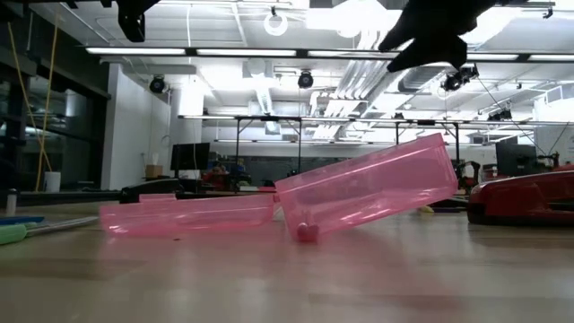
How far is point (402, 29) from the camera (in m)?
0.339
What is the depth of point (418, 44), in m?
0.386
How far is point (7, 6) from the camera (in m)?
0.355
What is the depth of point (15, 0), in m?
0.366
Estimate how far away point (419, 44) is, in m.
0.386
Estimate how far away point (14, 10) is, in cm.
36.4
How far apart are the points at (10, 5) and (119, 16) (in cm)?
12.0
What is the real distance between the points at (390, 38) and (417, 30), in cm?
3.1
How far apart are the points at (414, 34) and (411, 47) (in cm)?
6.3
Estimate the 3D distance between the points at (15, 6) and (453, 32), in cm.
54.9
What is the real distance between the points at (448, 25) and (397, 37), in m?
0.081
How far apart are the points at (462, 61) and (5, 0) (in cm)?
58.2
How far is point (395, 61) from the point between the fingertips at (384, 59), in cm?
2.4
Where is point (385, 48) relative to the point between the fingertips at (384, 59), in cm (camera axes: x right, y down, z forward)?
-0.7, -0.5, -2.5
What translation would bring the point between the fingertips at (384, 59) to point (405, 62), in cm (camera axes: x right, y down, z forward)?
3.1, 0.1, 0.8
